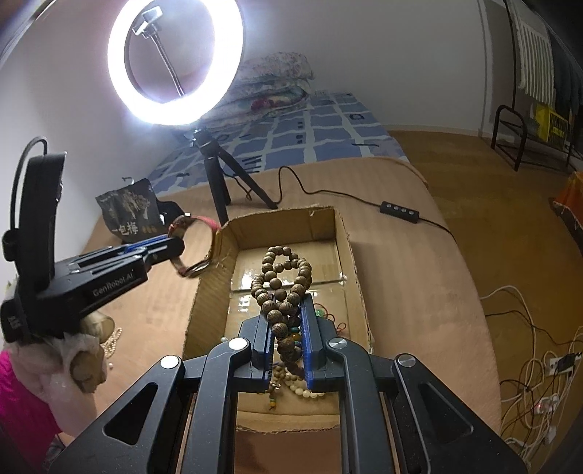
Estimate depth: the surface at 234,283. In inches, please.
12.2in

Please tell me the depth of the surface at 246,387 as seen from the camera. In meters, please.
0.065m

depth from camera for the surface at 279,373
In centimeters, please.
20.2cm

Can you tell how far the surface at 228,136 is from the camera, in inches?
34.8in

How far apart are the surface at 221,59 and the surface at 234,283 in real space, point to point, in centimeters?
30.0cm

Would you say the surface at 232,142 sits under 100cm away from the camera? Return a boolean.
True

